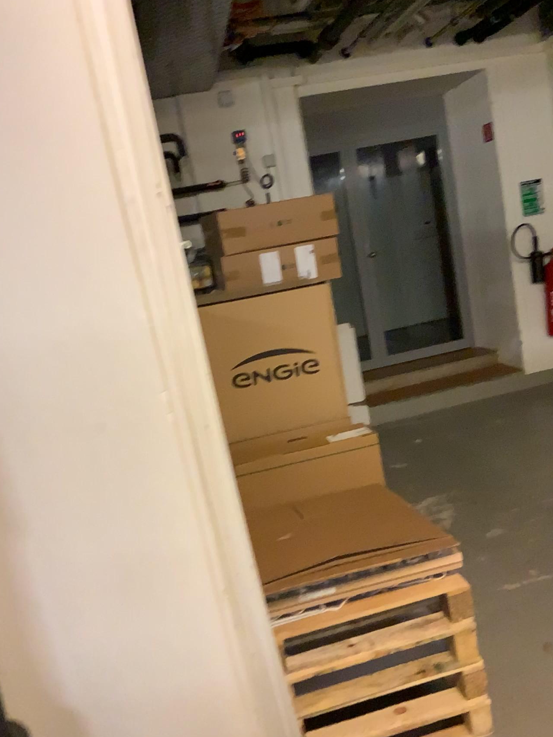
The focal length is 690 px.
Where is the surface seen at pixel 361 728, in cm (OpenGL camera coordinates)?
(25, -107, -205)

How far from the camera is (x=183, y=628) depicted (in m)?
1.10

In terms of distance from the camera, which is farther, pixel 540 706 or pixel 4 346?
pixel 540 706

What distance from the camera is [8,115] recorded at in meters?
0.95

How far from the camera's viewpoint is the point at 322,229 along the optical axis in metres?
3.71

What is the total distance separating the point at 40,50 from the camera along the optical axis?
921 millimetres

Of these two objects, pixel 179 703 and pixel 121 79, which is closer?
pixel 121 79

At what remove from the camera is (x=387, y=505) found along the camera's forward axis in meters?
2.29

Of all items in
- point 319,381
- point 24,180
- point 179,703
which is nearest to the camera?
point 24,180

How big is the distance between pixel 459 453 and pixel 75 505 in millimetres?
3818

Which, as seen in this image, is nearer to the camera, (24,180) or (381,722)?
(24,180)

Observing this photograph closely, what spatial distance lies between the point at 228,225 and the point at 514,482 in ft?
7.07

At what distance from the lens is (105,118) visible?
947 millimetres

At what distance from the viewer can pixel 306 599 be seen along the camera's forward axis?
1942 mm

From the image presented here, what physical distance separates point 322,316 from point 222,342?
458 millimetres

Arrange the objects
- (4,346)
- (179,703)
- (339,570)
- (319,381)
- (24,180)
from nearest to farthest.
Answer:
(24,180)
(4,346)
(179,703)
(339,570)
(319,381)

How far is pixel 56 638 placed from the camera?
3.79 feet

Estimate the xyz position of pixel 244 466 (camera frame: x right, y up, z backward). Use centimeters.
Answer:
(-13, -41, -288)

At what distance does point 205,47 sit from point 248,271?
1541mm

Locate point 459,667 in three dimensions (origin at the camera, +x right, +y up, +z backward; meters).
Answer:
(0.54, -0.88, -2.03)

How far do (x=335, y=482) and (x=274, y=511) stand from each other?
461 millimetres

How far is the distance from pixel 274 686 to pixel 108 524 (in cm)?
54

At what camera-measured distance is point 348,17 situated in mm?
4148
